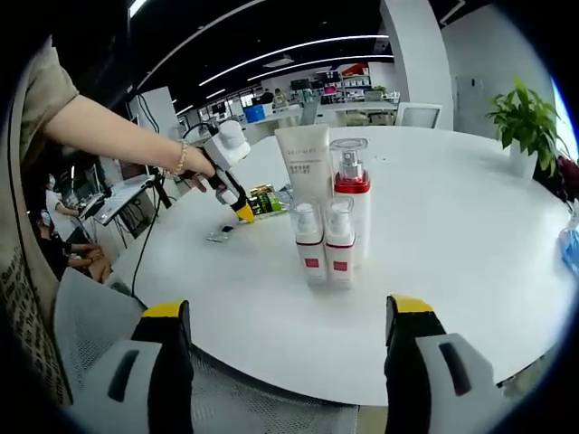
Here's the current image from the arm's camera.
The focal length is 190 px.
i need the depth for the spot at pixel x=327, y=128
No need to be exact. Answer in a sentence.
The spot at pixel x=327, y=128 appears at a camera distance of 17 cm.
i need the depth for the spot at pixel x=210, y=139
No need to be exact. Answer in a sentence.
The spot at pixel x=210, y=139 appears at a camera distance of 29 cm.
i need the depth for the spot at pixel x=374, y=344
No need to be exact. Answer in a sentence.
The spot at pixel x=374, y=344 appears at a camera distance of 15 cm.
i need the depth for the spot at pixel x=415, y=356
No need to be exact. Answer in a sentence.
The spot at pixel x=415, y=356 appears at a camera distance of 5 cm.
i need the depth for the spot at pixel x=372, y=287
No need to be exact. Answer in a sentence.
The spot at pixel x=372, y=287 appears at a camera distance of 21 cm.
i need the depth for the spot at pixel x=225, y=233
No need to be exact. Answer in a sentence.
The spot at pixel x=225, y=233 appears at a camera distance of 39 cm.
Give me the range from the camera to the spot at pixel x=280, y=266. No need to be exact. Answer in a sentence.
The spot at pixel x=280, y=266 lies at roughly 28 cm from the camera.
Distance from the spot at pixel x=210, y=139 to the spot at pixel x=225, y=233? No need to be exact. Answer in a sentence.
A string stretched from the spot at pixel x=225, y=233 to the spot at pixel x=210, y=139 would measure 20 cm.
